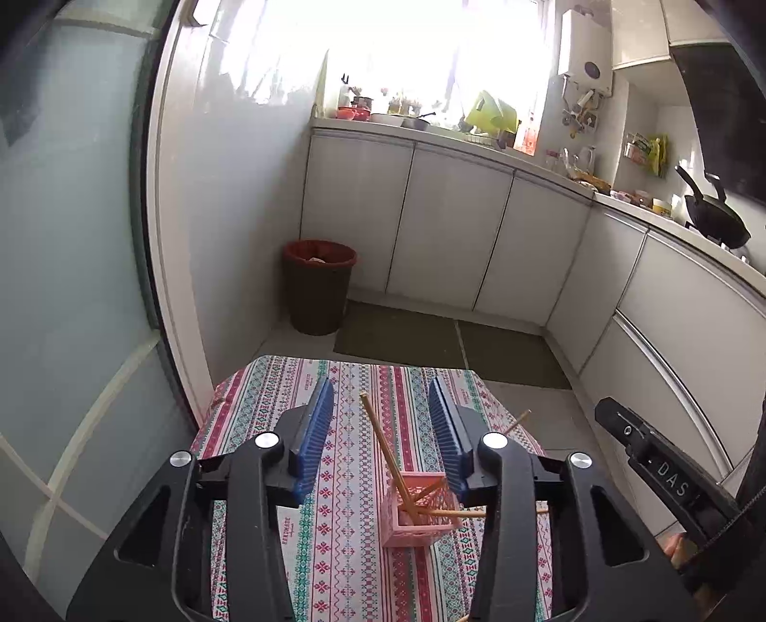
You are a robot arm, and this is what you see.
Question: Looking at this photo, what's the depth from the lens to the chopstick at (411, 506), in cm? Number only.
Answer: 29.1

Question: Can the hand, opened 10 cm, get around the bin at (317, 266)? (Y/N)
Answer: N

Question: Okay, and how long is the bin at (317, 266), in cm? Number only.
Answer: 37.0

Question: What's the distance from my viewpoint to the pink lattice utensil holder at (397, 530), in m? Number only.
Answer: 0.241

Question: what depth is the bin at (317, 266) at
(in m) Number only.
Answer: 0.939

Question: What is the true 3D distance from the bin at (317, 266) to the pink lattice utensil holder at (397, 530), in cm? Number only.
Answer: 82.3

